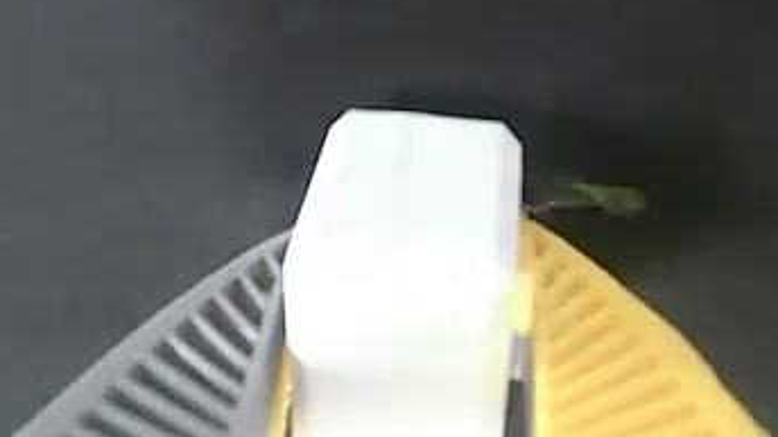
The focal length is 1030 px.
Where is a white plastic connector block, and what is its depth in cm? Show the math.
Position in the image: (399, 406)
Edges: (290, 355), (509, 367)
Span in the image = sqrt((509 - 290)**2 + (367 - 355)**2) = 219 px
Actual span ~ 2.2 cm
Distance from the camera = focal length * actual span / span in the image = 1030 * 2.2 / 219 = 10.3 cm
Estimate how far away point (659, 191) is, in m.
0.117
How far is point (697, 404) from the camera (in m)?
0.094
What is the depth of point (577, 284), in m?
0.114
